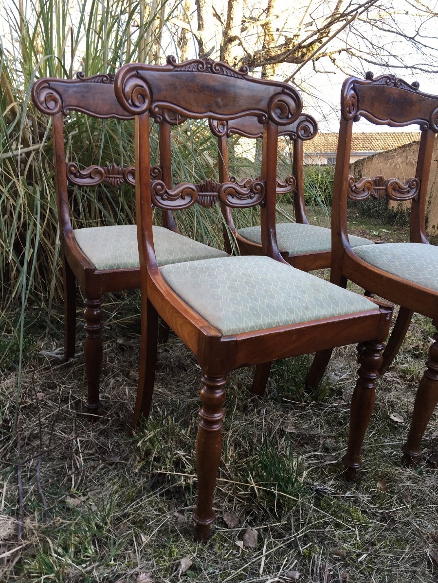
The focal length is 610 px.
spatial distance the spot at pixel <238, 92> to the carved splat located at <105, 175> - 0.6 m
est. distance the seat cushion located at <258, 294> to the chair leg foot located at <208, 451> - 0.3 m
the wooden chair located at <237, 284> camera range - 1.3 m
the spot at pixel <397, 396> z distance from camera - 1.9 m
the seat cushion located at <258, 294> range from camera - 1.3 m
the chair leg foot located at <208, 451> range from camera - 1.3 m
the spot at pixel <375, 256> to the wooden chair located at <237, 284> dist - 0.5 m
